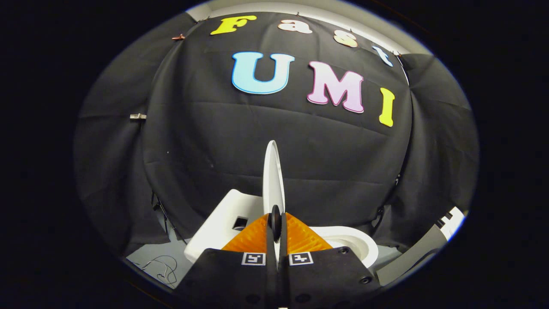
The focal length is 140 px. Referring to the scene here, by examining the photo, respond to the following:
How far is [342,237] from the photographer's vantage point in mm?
483

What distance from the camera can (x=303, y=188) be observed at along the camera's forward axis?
0.768 metres

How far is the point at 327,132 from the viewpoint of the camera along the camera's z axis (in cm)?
70.3

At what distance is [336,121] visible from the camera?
69.1 centimetres

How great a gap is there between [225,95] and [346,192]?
0.957 m

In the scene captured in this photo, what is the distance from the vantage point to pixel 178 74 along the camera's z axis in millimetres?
499

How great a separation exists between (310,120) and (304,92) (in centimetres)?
17.3

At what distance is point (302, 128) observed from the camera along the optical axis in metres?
0.684

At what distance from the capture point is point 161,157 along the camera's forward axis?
23.89 inches

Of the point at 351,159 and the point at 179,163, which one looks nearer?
the point at 179,163

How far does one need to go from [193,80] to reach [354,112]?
92.7cm

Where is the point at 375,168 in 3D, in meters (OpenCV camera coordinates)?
(0.669, 0.065, 0.798)

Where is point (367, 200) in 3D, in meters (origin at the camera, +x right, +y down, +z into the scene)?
(0.674, 0.350, 0.866)

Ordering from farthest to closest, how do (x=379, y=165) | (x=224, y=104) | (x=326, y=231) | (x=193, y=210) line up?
(x=379, y=165) → (x=193, y=210) → (x=224, y=104) → (x=326, y=231)

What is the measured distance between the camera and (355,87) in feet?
2.112

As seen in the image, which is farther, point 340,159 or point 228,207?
point 340,159

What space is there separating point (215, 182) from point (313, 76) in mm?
845

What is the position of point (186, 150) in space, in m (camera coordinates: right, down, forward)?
(-0.485, -0.059, 0.631)

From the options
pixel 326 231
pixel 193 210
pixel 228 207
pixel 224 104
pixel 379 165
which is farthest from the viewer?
pixel 379 165

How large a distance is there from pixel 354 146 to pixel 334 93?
0.367 m

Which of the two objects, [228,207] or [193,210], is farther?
[193,210]

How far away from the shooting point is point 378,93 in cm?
66.1

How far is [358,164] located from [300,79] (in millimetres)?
655
